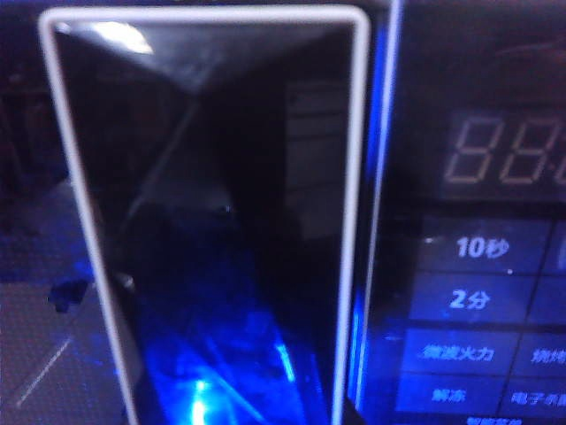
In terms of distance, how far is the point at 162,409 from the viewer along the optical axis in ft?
0.242

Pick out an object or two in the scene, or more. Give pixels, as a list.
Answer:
- panel [478,293]

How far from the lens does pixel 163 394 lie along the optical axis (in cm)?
7.5
